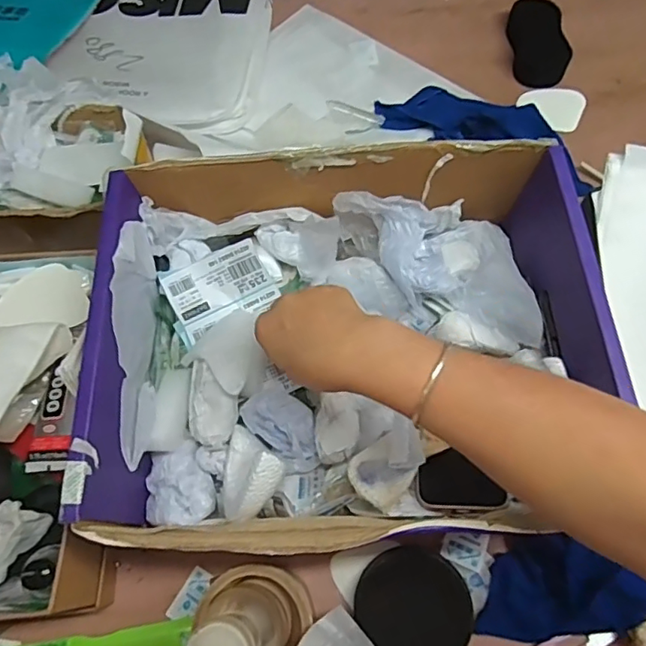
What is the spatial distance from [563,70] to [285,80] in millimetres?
357

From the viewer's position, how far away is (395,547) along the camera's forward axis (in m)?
0.484

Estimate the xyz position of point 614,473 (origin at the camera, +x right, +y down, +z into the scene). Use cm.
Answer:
(14.4, 7.4, 27.5)

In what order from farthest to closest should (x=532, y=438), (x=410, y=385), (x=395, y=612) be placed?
(x=395, y=612)
(x=410, y=385)
(x=532, y=438)

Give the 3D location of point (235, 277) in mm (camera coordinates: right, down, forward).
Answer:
(-85, -44, 525)

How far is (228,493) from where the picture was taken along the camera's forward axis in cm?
45.9

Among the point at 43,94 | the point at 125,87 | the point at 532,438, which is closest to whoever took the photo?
the point at 532,438

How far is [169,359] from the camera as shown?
533 millimetres

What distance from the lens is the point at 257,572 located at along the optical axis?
0.422 m

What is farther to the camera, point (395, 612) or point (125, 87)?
point (125, 87)

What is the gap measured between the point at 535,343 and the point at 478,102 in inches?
12.82

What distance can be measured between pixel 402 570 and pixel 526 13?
68.9cm

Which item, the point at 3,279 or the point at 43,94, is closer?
the point at 3,279

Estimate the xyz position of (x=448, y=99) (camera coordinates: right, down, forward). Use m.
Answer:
(0.156, -0.278, 0.669)

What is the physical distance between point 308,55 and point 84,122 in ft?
1.025

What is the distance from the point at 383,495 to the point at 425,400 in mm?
157

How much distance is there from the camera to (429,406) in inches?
12.68

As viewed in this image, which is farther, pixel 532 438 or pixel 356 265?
pixel 356 265

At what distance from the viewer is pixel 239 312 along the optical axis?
532mm

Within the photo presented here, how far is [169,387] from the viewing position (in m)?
0.506

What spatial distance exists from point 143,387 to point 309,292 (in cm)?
17.8

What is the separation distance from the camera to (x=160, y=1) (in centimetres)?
72.4

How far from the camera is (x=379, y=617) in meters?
0.474
